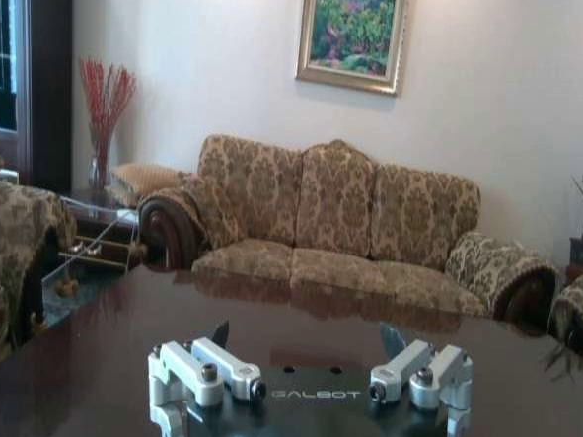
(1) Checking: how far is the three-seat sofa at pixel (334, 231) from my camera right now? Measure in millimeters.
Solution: 2316 mm
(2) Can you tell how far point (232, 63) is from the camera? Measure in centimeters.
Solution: 258.1 cm
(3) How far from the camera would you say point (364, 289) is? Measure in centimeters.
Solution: 172.8 cm
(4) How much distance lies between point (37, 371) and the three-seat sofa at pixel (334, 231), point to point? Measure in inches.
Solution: 73.1 in
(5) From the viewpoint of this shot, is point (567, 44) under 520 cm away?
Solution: yes
